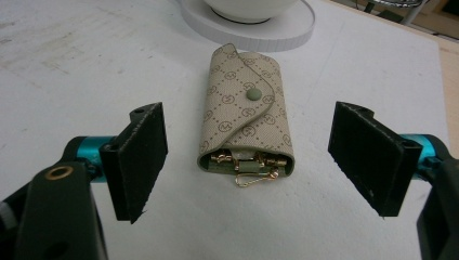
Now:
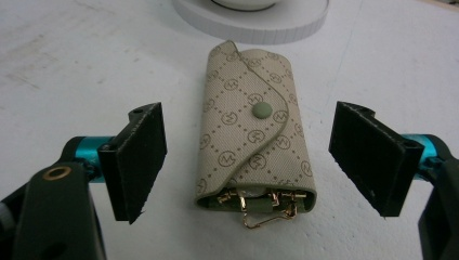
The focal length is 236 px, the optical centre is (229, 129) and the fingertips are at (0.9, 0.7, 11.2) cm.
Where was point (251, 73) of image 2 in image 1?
[247, 67]
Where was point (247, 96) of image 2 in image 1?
[242, 84]
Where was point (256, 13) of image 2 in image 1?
[252, 25]
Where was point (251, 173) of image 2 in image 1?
[243, 138]
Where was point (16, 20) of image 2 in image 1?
[48, 19]
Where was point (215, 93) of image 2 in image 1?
[217, 81]
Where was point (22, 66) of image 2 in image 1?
[54, 56]
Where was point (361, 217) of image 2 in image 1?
[330, 184]
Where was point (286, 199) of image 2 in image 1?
[270, 166]
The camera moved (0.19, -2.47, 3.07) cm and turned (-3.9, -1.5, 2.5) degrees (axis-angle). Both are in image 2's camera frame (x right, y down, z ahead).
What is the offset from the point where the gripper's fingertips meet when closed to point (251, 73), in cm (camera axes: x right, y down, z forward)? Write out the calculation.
Match in image 1: (247, 67)
Lens distortion: small
With the camera's turn undone = (247, 67) rotated by (3.9, 1.5, -2.5) degrees = (251, 48)
Disparity in y = 48 − 73 = -25 px
Pixels from centre = 48 − 129 = -81 px
Depth = (focal length × move down − pixels from centre × move ahead) / disparity = (236 × (-2.47) − (-81) × 3.07) / (-25) = (-582.92 − (-248.67)) / (-25) = -334.25 / (-25) = 13.4 cm
Right of the camera = (x − centre x) × depth / focal length = (251 − 229) × 13.4 / 236 = 1.2 cm
Down from the camera = (y − centre y) × depth / focal length = (73 − 129) × 13.4 / 236 = -3.2 cm
Offset = (right, down, depth) − fingertips = (1.2, -3.2, 13.4) − (0.9, 0.7, 11.2) = (0.3, -3.9, 2.2) cm
Would closing now pinch that exact spot? no
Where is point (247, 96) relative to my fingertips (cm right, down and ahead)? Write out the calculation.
Match in image 1: (242, 84)
Lens distortion: small
With the camera's turn undone = (242, 84) rotated by (3.9, 1.5, -2.5) degrees = (246, 66)
Disparity in y = 66 − 96 = -30 px
Pixels from centre = 66 − 129 = -63 px
Depth = (focal length × move down − pixels from centre × move ahead) / disparity = (236 × (-2.47) − (-63) × 3.07) / (-30) = (-582.92 − (-193.41)) / (-30) = -389.51 / (-30) = 13.0 cm
Right of the camera = (x − centre x) × depth / focal length = (247 − 229) × 13.0 / 236 = 1.0 cm
Down from the camera = (y − centre y) × depth / focal length = (96 − 129) × 13.0 / 236 = -1.8 cm
Offset = (right, down, depth) − fingertips = (1.0, -1.8, 13.0) − (0.9, 0.7, 11.2) = (0.1, -2.5, 1.8) cm
Would closing now pinch that exact spot? no
